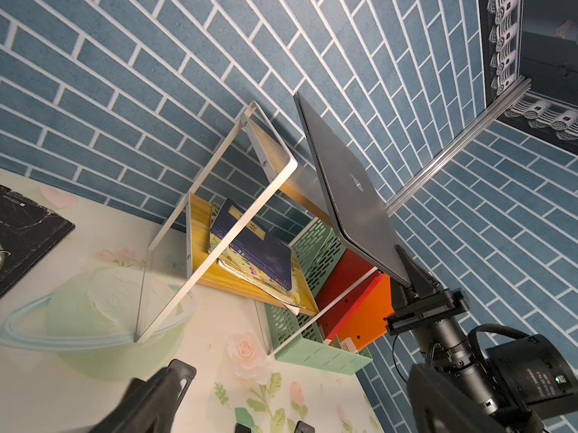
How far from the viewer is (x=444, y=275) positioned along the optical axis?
0.754 meters

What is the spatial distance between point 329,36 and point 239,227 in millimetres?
427

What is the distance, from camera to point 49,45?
387 mm

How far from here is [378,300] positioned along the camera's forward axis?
2.205ft

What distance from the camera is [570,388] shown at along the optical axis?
219mm

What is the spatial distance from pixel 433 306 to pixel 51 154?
0.668m

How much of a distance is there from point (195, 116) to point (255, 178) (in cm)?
19.9

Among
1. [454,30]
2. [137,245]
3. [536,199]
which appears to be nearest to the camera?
[137,245]

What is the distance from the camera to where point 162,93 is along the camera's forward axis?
47.0 centimetres

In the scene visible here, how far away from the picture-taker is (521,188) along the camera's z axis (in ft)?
2.288

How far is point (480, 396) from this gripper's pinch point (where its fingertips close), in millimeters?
286

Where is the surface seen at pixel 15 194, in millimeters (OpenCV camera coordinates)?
(-427, -32, 390)

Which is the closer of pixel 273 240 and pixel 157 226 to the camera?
pixel 273 240

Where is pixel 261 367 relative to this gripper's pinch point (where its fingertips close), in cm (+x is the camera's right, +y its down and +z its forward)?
(-6.1, 25.3, 42.1)

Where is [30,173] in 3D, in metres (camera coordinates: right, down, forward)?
(-0.485, -0.075, 0.471)

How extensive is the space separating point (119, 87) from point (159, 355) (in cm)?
43.4

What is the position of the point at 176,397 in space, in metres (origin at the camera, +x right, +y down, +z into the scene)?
(-0.041, 0.062, 0.086)

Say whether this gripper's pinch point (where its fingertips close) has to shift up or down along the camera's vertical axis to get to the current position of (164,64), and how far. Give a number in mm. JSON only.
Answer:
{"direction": "up", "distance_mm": 304}

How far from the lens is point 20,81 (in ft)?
1.307

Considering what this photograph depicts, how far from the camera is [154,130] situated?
501mm

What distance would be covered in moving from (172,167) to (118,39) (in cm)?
22.0

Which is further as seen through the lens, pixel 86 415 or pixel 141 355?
pixel 141 355

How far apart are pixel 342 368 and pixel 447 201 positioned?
0.618m

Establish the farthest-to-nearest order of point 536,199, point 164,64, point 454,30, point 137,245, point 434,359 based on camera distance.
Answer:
point 536,199 → point 454,30 → point 137,245 → point 164,64 → point 434,359

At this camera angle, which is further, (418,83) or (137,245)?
(418,83)

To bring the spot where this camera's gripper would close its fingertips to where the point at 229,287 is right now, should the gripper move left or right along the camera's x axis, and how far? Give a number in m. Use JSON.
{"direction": "left", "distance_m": 0.092}

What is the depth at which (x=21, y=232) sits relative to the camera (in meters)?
0.363
